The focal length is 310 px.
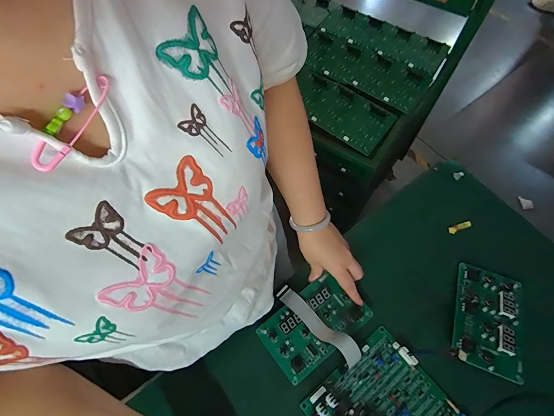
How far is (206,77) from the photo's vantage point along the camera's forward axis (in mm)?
197

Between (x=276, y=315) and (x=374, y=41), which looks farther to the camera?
(x=374, y=41)

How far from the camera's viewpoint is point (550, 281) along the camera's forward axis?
21.51 inches

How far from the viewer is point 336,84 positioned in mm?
902

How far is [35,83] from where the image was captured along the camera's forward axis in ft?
0.496

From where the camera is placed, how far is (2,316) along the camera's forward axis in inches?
6.45

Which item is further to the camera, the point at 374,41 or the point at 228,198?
the point at 374,41

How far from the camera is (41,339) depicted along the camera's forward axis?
0.591 ft

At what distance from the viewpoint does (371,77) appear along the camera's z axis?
92.7cm

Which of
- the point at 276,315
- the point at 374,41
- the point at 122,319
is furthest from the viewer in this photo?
the point at 374,41

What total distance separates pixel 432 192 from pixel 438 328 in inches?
11.65

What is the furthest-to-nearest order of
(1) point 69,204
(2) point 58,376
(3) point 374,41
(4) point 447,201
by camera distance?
1. (3) point 374,41
2. (4) point 447,201
3. (2) point 58,376
4. (1) point 69,204

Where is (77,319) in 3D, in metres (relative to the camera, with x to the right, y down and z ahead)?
(-0.117, 0.065, 0.185)

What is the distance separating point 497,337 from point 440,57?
0.873 m

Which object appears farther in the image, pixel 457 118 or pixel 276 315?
pixel 457 118

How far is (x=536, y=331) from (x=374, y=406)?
29.5cm

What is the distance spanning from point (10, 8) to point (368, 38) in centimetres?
107.5

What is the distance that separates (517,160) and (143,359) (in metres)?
1.954

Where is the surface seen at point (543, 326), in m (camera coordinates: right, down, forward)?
(0.433, 0.192, 0.511)

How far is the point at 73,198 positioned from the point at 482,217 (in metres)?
0.651

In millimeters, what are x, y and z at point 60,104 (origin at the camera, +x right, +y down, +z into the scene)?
(-110, -52, 160)

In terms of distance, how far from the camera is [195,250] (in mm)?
225
